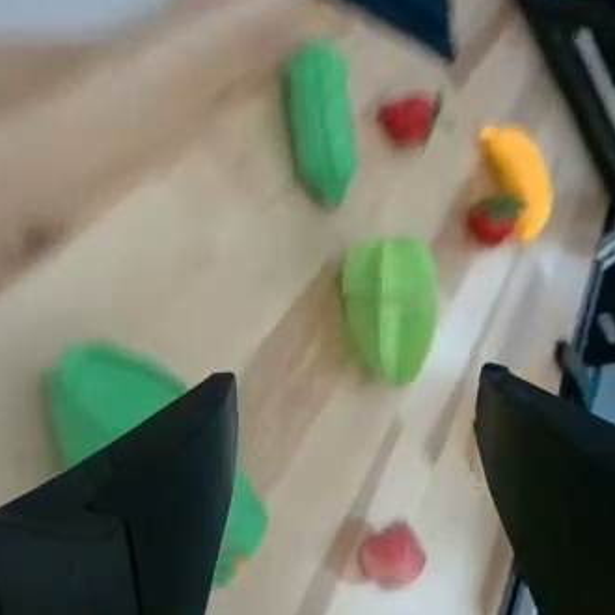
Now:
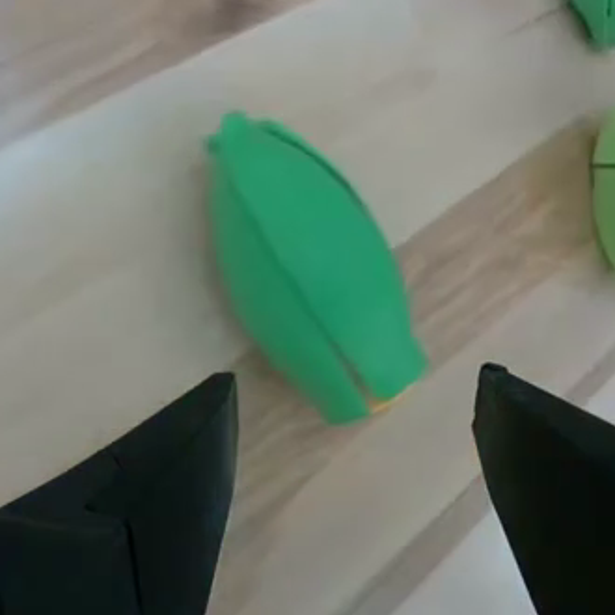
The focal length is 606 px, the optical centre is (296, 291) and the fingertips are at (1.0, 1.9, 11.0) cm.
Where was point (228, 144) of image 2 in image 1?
[67, 374]
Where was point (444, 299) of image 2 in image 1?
[260, 442]
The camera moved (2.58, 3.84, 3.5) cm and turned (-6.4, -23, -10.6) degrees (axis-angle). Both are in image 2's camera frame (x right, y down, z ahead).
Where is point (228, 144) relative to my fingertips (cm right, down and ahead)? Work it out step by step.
In image 1: (67, 374)
Lens distortion: small
Without the rotation = (67, 374) rotated by (6.4, 23, 10.6) degrees = (316, 283)
Parallax in y = 283 - 144 = 139 px
Pixels from centre = 283 - 291 = -8 px
Depth = (focal length * move down - pixels from centre * move ahead) / parallax = (606 * 3.84 - (-8) * 3.5) / 139 = (2327.04 - (-28)) / 139 = 2355.04 / 139 = 16.9 cm
Right of the camera = (x - centre x) * depth / focal length = (228 - 296) * 16.9 / 606 = -1.9 cm
Down from the camera = (y - centre y) * depth / focal length = (144 - 291) * 16.9 / 606 = -4.1 cm
Offset = (right, down, depth) - fingertips = (-1.9, -4.1, 16.9) - (1.0, 1.9, 11.0) = (-2.9, -6.0, 5.9) cm
Is that point where the fingertips would close? no
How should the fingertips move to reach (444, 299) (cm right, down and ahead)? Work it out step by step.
In image 1: (260, 442)
Lens distortion: small
Without the rotation = (260, 442) rotated by (6.4, 23, 10.6) degrees = (486, 391)
Parallax in y = 391 - 299 = 92 px
Pixels from centre = 391 - 291 = 100 px
Depth = (focal length * move down - pixels from centre * move ahead) / parallax = (606 * 3.84 - 100 * 3.5) / 92 = (2327.04 - 350) / 92 = 1977.04 / 92 = 21.5 cm
Right of the camera = (x - centre x) * depth / focal length = (444 - 296) * 21.5 / 606 = 5.3 cm
Down from the camera = (y - centre y) * depth / focal length = (299 - 291) * 21.5 / 606 = 0.3 cm
Offset = (right, down, depth) - fingertips = (5.3, 0.3, 21.5) - (1.0, 1.9, 11.0) = (4.3, -1.6, 10.5) cm
Is that point where the fingertips would close? no
